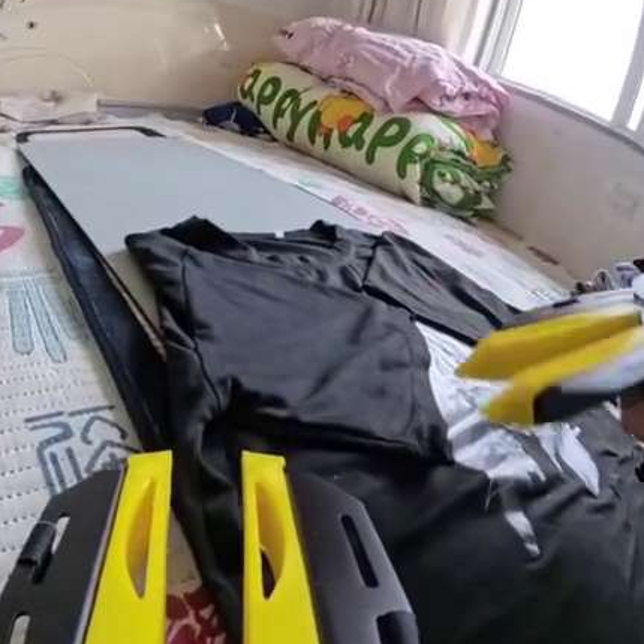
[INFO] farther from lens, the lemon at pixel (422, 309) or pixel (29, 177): Lemon not found
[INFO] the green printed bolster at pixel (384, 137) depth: 1922 mm
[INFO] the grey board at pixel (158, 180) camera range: 970 mm
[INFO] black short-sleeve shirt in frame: True
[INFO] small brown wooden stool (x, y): Not in this picture
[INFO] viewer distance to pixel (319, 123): 2160 mm
